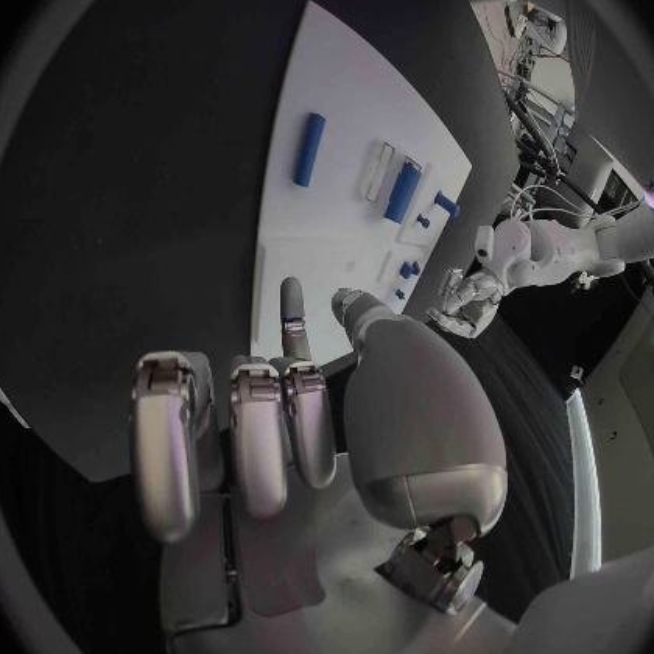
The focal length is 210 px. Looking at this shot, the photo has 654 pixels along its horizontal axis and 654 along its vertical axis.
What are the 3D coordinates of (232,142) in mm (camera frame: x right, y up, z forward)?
(-72, 112, 127)

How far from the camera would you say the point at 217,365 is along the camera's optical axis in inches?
9.91

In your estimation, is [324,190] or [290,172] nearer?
[290,172]

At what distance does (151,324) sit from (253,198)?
0.140 m

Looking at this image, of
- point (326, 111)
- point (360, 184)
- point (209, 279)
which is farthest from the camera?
point (360, 184)

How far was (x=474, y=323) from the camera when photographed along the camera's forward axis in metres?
0.357

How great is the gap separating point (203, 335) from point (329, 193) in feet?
0.609

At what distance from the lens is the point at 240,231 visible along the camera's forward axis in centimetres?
17.5

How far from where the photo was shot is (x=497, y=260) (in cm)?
29.9

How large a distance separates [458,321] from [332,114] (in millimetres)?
358

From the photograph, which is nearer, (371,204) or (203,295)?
(203,295)

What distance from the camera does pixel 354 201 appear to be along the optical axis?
0.228 meters

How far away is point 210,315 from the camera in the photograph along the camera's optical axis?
20.7 cm

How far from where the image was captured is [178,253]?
150mm

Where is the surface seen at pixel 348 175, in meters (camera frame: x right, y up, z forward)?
(0.021, 0.130, 0.201)

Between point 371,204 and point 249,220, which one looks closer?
point 249,220

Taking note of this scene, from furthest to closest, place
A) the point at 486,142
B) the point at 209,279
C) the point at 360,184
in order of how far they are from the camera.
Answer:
the point at 486,142 → the point at 360,184 → the point at 209,279

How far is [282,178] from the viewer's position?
0.537ft

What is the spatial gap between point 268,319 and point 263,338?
0.99 inches

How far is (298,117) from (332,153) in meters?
0.048

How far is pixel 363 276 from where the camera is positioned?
1.058ft

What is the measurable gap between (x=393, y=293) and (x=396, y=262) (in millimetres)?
73

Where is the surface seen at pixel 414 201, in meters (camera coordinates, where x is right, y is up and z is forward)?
(0.130, 0.152, 0.277)
